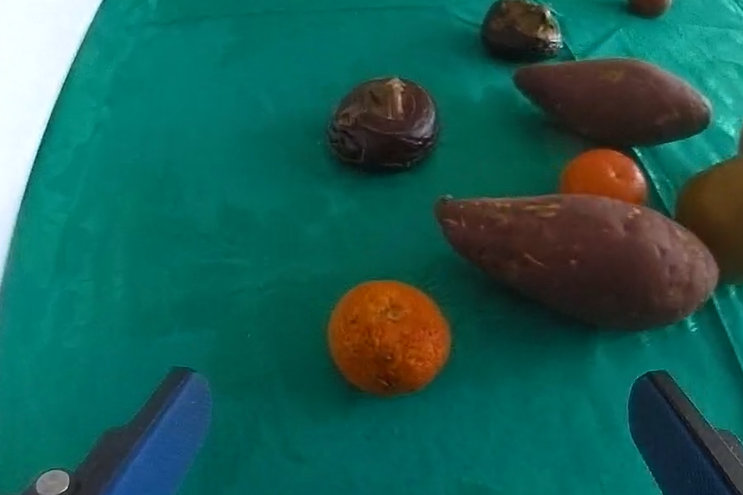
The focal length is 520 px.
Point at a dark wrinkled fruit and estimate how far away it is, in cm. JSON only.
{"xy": [384, 124], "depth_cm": 17.9}
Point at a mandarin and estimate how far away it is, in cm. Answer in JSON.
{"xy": [389, 337], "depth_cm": 12.5}
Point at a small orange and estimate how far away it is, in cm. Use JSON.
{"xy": [604, 176], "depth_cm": 16.8}
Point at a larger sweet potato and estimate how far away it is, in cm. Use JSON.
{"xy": [579, 257], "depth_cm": 13.6}
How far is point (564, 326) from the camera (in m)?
0.157
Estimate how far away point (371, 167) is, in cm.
18.5
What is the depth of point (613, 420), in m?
0.138
